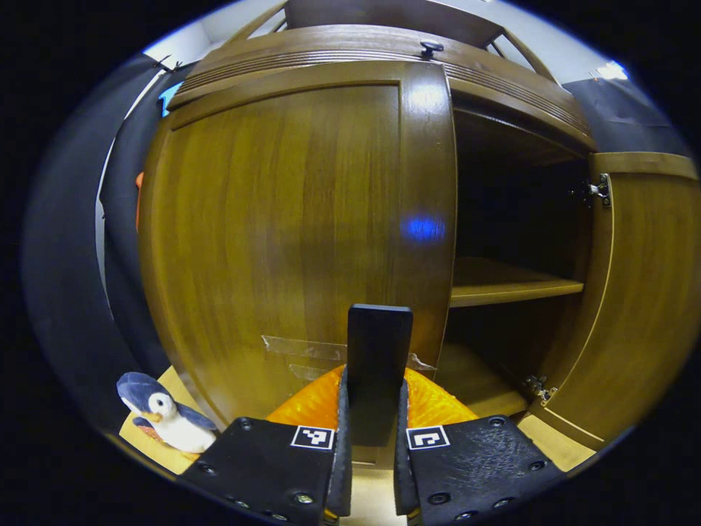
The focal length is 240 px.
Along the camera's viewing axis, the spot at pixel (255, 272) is 161 millimeters out.
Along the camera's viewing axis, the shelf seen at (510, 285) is 211 millimeters out.
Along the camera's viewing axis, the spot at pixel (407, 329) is 107 millimeters out.
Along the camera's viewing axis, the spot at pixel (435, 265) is 147 millimeters out.
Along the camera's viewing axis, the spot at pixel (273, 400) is 193 millimeters out.
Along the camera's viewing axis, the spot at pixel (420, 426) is 69 millimeters out.
